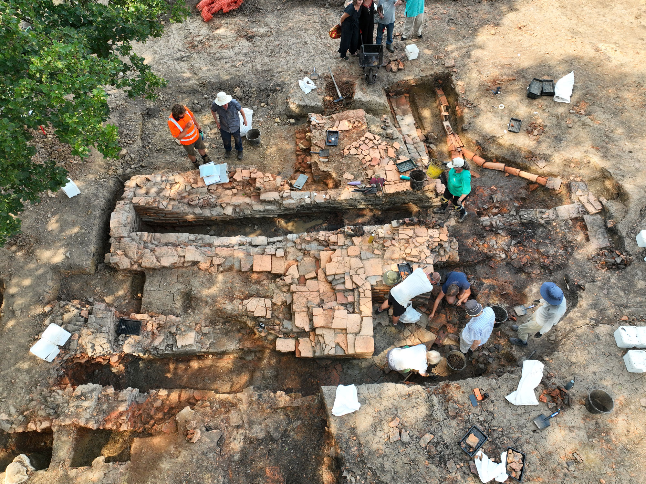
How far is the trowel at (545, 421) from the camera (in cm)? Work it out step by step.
Edges: (534, 423), (560, 411)
Physical span: about 38.9 cm
Span in pixels = sqrt((560 - 534)^2 + (423 - 411)^2) = 29 px
Focal length: about 370 px
Depth = focal length * physical span / span in pixels = 370 * 38.9 / 29 = 496.3 cm
